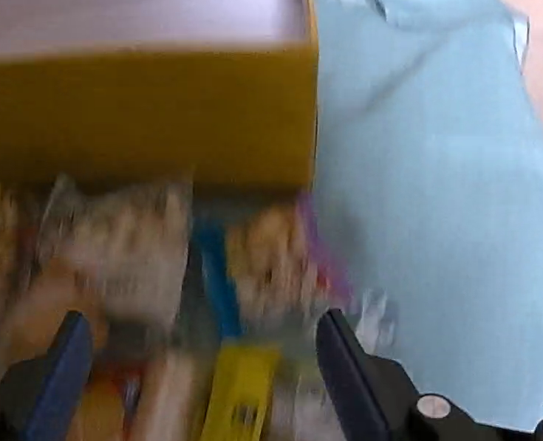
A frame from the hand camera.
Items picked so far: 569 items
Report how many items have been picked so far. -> So far, 569 items have been picked.
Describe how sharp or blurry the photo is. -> The photo is quite blurry, with fine details and any printed text smeared out.
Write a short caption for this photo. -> A gripper reaches over assorted packets beside a yellow-brown box and light blue fabric.
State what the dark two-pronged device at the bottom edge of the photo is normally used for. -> It is a gripper, normally used for grasping and picking up objects.
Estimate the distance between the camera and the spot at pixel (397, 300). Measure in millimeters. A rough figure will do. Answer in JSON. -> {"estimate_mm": 236}
